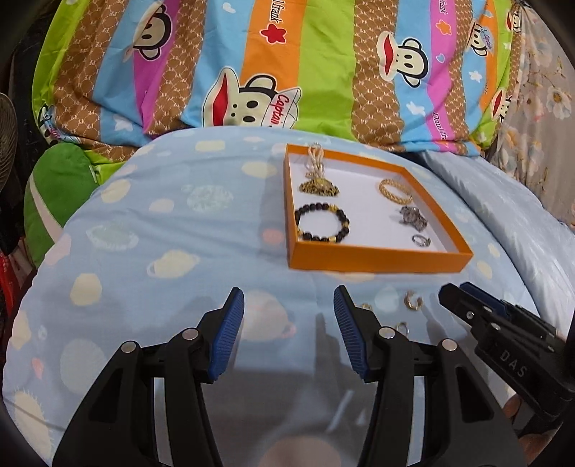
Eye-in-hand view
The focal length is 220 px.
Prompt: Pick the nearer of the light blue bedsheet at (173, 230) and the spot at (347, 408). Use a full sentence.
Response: The light blue bedsheet at (173, 230) and the spot at (347, 408) differ in depth, and the closer of them is the spot at (347, 408).

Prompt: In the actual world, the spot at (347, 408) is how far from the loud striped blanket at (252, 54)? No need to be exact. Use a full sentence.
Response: The spot at (347, 408) and the loud striped blanket at (252, 54) sit about 23 inches from each other.

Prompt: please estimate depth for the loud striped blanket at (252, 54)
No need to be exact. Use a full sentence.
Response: The loud striped blanket at (252, 54) is at a depth of 14 inches.

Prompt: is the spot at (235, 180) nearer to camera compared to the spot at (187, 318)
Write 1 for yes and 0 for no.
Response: 0

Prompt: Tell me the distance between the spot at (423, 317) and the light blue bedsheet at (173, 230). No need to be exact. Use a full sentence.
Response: The direct distance between the spot at (423, 317) and the light blue bedsheet at (173, 230) works out to 9 inches.

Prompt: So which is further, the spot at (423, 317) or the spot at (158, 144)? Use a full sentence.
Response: Comparing the spot at (158, 144) and the spot at (423, 317), the more distant object is the spot at (158, 144).

